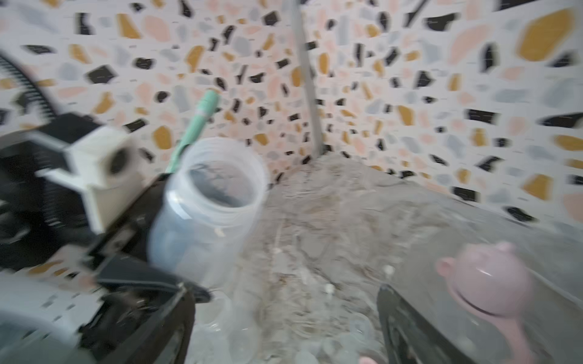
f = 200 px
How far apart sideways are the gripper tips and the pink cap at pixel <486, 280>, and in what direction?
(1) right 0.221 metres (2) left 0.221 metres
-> 1
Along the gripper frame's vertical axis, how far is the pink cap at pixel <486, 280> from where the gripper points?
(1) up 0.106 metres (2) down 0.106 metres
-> 2
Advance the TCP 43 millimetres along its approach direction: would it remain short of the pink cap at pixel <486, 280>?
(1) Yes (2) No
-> 1
